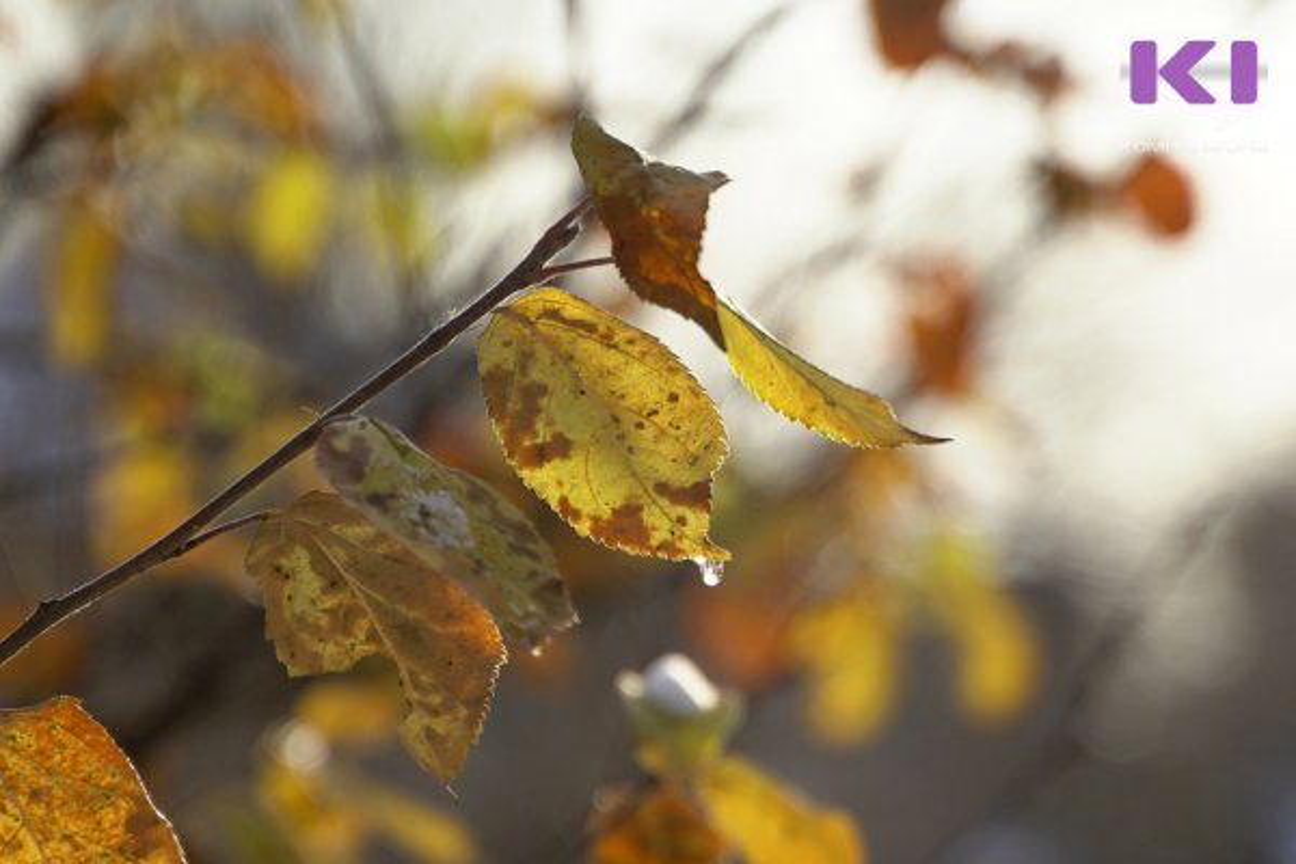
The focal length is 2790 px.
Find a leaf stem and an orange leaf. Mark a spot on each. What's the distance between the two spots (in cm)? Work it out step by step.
Leaf stem: pixel (573, 266), depth ≈ 42.1 cm
Orange leaf: pixel (651, 221), depth ≈ 40.0 cm
Offset across the image ≈ 1.3 cm
Depth offset = 42.1 − 40.0 = 2.1 cm
Distance = √(offset across the image² + depth offset²) = √(1.3² + 2.1²) = 2.5 cm
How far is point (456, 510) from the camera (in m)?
0.393
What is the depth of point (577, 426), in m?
0.427
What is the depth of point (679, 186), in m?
0.402
